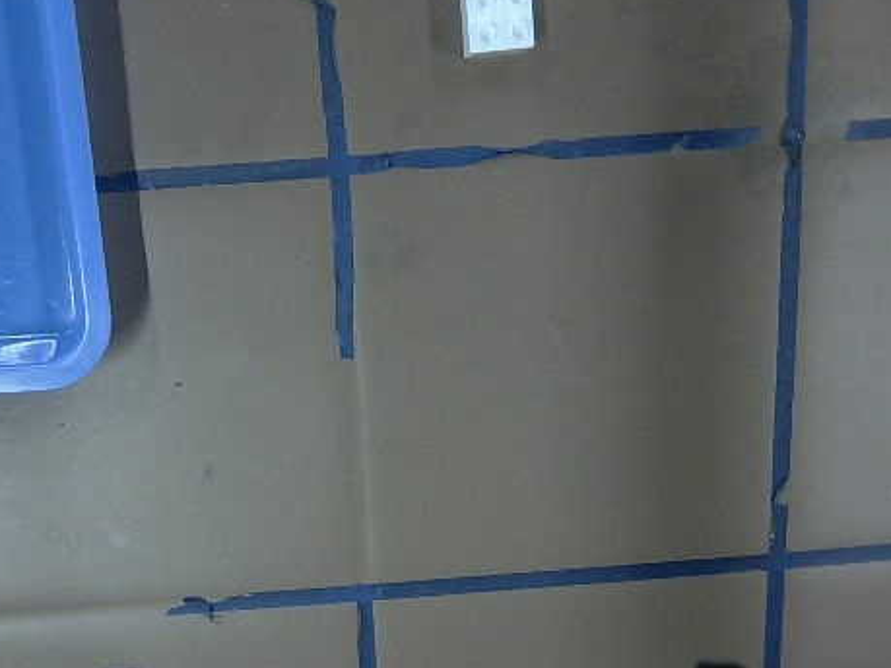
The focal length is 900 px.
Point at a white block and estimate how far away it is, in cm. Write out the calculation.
Location: (499, 20)
Opposite edges: (463, 20), (532, 15)
Span in pixels = √((532 - 463)² + (20 - 15)²) = 69 px
Real span ≈ 3.4 cm
Depth = focal length × real span / span in pixels = 900 × 3.4 / 69 = 44.3 cm
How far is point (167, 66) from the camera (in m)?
0.453
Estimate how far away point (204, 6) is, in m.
0.448
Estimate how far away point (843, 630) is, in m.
0.532
